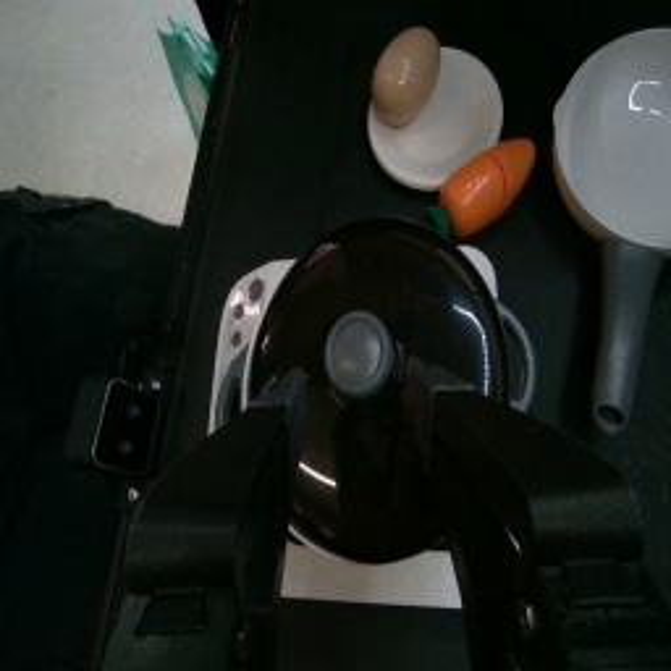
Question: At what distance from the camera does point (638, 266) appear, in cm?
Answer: 20.8 centimetres

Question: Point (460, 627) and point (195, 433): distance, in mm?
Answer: 164 millimetres

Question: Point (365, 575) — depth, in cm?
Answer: 21.3 centimetres

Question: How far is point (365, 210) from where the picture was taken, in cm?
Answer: 26.5 centimetres

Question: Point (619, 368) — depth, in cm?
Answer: 19.9 centimetres

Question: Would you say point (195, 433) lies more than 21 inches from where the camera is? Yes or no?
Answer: no

